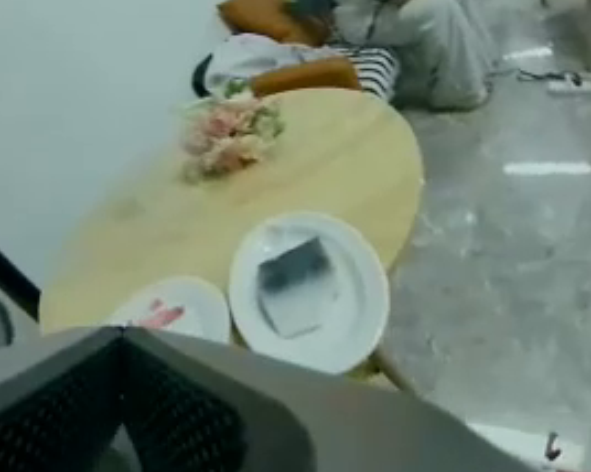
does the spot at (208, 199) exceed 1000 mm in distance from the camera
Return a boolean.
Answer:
False
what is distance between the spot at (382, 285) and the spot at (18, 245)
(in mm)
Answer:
Roughly 1016 mm.
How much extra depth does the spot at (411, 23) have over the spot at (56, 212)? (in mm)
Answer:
Roughly 330 mm.
